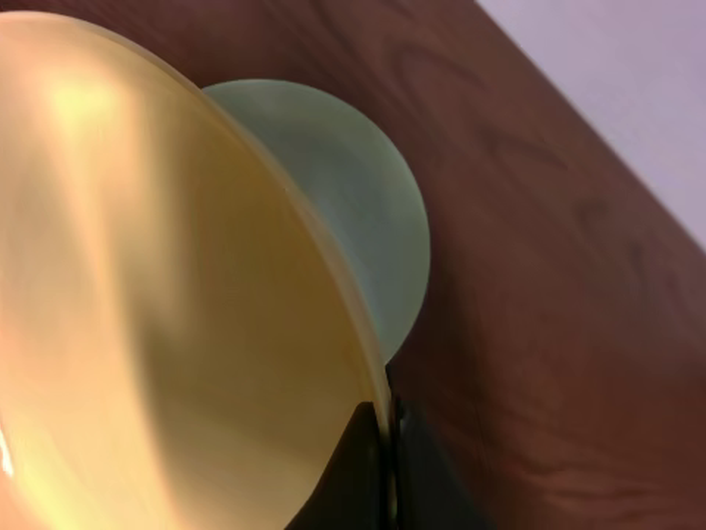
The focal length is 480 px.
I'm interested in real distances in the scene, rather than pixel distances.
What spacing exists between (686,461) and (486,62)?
0.482 metres

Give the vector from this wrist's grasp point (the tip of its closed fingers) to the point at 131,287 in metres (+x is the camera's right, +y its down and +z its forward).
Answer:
(-0.065, -0.028, 0.040)

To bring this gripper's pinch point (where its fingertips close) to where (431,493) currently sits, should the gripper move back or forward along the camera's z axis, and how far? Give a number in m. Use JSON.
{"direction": "back", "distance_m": 0.035}

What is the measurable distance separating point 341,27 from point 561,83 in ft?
0.743

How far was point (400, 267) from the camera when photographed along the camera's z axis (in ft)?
0.975

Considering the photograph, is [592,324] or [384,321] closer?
[384,321]

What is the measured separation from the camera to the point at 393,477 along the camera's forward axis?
0.073 m

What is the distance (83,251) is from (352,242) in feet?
0.580

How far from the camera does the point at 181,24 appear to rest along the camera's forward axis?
11.32 inches

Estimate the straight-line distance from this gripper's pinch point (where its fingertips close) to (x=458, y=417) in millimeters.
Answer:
291

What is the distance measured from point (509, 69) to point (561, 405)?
1.008 ft

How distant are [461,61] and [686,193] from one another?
0.295m

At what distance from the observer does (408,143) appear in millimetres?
362

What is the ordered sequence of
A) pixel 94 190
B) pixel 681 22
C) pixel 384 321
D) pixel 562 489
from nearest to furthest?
pixel 94 190, pixel 384 321, pixel 681 22, pixel 562 489

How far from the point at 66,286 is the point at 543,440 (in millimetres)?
391

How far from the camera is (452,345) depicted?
36.6 cm

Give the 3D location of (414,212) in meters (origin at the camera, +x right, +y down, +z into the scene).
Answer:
(0.038, -0.032, 0.293)

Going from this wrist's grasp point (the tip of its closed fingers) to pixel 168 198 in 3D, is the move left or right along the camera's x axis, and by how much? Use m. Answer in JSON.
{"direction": "left", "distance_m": 0.051}

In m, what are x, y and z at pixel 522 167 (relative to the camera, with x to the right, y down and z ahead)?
(0.153, -0.088, 0.421)

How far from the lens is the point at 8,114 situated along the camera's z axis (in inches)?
5.07

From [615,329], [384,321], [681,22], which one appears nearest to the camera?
[384,321]

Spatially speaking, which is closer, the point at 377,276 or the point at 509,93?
the point at 377,276

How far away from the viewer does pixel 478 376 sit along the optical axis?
37.6 centimetres

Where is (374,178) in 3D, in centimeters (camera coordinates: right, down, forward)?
(1.3, -5.3, 29.2)

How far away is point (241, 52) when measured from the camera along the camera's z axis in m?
0.304

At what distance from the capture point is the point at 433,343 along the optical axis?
0.357 metres

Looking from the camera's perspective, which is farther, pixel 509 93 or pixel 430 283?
pixel 509 93
